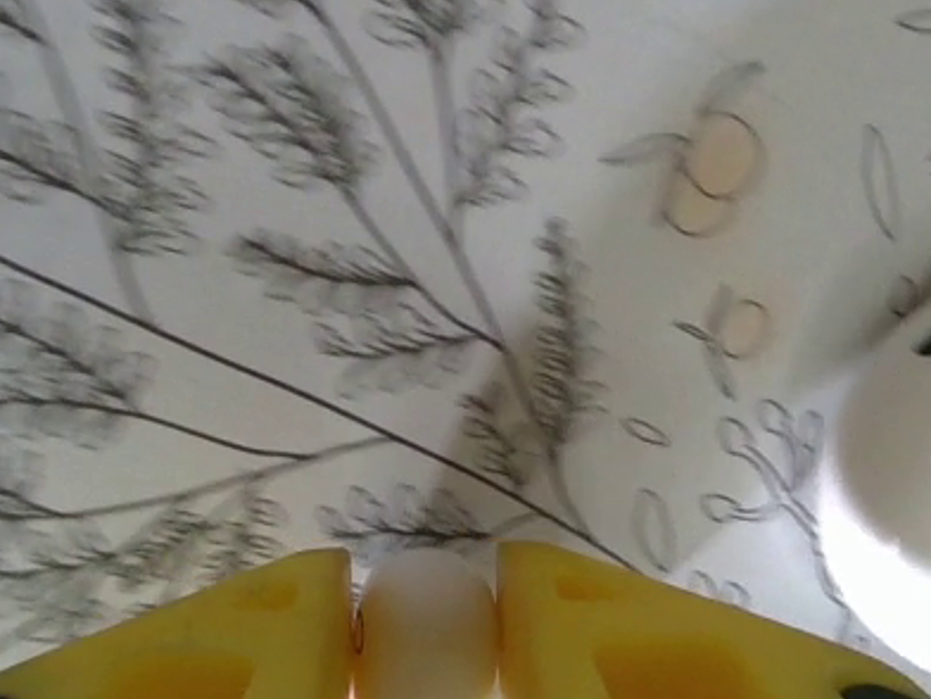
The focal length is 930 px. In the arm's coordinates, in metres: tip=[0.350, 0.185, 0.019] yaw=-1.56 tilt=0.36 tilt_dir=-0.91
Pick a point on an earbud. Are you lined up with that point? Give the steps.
Earbud: at (426, 647)
Where the gripper would land: (424, 590)
Offset right in the image ≈ -0.001 m
Offset up in the image ≈ -0.004 m
Image right, in the arm's axes = (cos(yaw), sin(yaw)) = (cos(-1.56), sin(-1.56)) = (0.011, -1.000)
Image up, in the arm's axes = (-sin(yaw), cos(yaw)) = (1.000, 0.011)
Move = offset right × image right + offset up × image up = -0.001 × (0.011, -1.000) + (-0.004) × (1.000, 0.011) = (-0.004, 0.001) m
Goal = tip + move = (0.350, 0.185) + (-0.004, 0.001) = (0.346, 0.186) m
Length of the move = √((-0.004)² + 0.001²) = 0.004 m
Lined up (within 0.02 m)? 0.004 < 0.02, so yes
